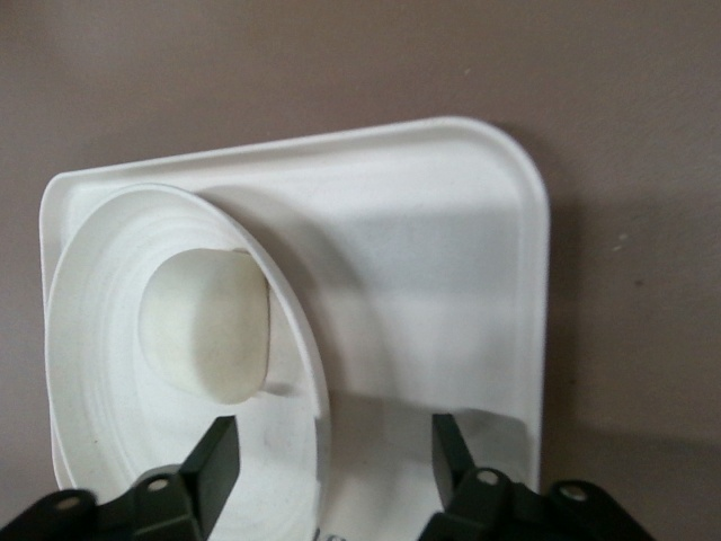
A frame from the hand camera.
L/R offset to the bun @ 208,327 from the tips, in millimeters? left by 42 millimeters
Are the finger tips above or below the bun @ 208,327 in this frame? below
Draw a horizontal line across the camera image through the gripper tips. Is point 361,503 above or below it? below
